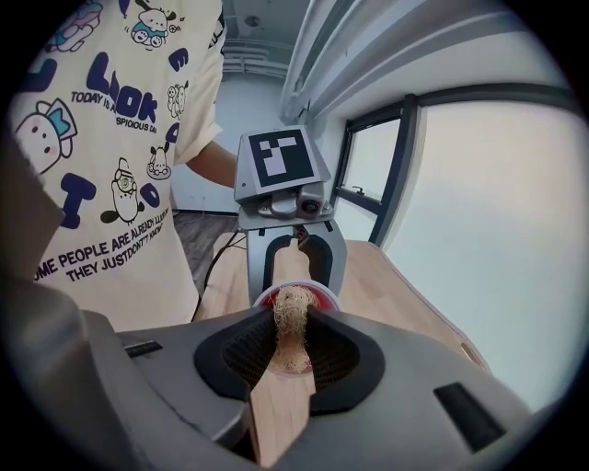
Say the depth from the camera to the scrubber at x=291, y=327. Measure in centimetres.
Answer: roughly 9.4 centimeters
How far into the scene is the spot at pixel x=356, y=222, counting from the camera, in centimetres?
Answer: roughly 127.7 centimeters
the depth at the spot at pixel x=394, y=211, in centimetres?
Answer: roughly 86.2 centimeters
